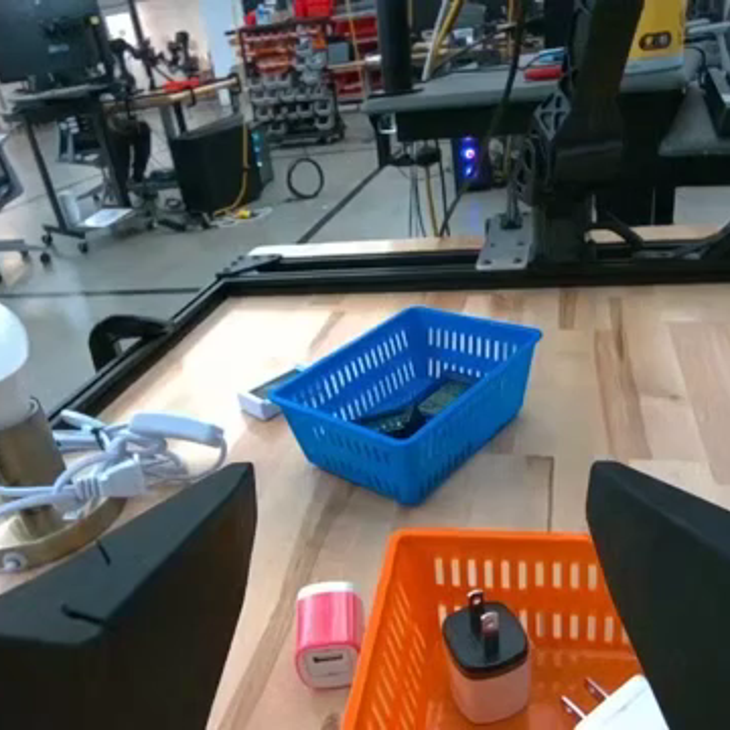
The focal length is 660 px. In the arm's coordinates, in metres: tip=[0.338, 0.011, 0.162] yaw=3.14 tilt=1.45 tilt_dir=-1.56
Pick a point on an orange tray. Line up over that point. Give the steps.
Orange tray: at (526, 578)
Going straight down, the gripper lands: below the picture
Error right in the picture ≈ 0.038 m
Error up in the picture ≈ 0.113 m
Picture right, in the arm's axes = (cos(yaw), sin(yaw)) = (cos(3.14), sin(3.14)) = (-1.000, 0.002)
Picture up, in the arm's axes = (-sin(yaw), cos(yaw)) = (-0.002, -1.000)
Move = error right · picture right + error up · picture up = 0.038 · (-1.000, 0.002) + 0.113 · (-0.002, -1.000) = (-0.038, -0.113) m
New position = tip + move = (0.338, 0.011) + (-0.038, -0.113) = (0.300, -0.102) m
Distance to move = √((-0.038)² + (-0.113)²) = 0.119 m
Lined up before the move (within 0.02 m)? 0.119 ≥ 0.02, so no
